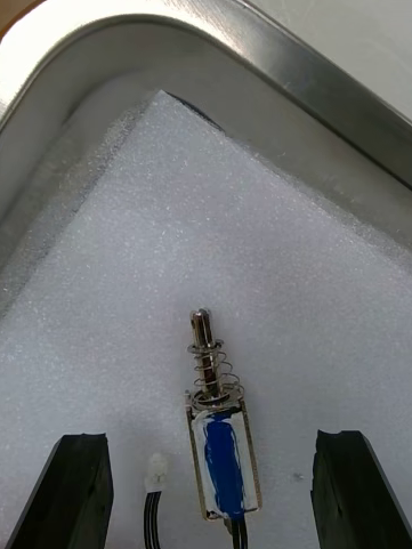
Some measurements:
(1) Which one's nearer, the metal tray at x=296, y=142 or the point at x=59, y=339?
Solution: The metal tray at x=296, y=142
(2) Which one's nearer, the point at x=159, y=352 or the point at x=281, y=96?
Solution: The point at x=281, y=96
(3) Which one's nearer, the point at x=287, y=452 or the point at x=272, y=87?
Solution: The point at x=272, y=87
